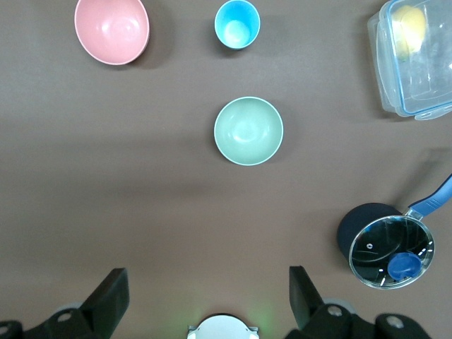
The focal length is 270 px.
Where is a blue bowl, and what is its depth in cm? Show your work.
Pixel: (237, 20)
Edges: (215, 24), (260, 24)
Apparent size = 260 - 215 = 45 px
Physical size ~ 8.1 cm
Distance = focal length * physical size / apparent size = 270 * 8.1 / 45 = 48.6 cm
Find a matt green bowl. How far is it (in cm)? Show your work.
Pixel: (248, 130)
Edges: (214, 131), (282, 131)
Apparent size = 282 - 214 = 68 px
Physical size ~ 13.8 cm
Distance = focal length * physical size / apparent size = 270 * 13.8 / 68 = 54.8 cm
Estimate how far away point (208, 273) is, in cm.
67.3
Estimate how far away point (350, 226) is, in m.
0.586
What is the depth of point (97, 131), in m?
0.593
